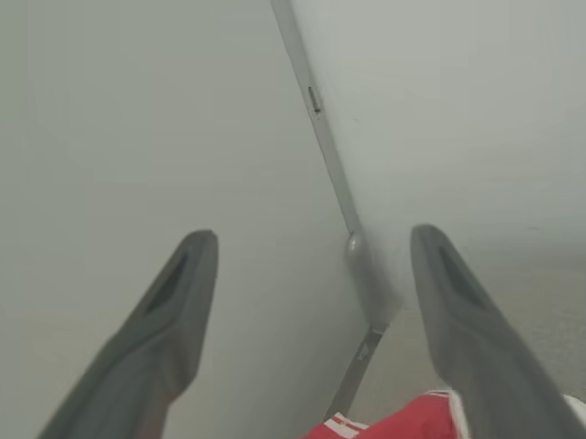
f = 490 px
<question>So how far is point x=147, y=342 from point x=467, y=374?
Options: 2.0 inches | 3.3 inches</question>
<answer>2.0 inches</answer>
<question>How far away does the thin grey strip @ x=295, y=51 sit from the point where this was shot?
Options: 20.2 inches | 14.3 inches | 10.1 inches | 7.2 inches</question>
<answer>20.2 inches</answer>
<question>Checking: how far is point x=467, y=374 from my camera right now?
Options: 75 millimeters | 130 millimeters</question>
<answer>75 millimeters</answer>
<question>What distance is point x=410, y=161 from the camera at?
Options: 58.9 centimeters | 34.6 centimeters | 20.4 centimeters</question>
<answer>58.9 centimeters</answer>
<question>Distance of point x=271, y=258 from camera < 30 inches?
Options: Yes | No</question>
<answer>Yes</answer>
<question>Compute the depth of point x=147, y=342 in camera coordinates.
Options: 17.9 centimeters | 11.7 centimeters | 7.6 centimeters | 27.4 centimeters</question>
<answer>7.6 centimeters</answer>
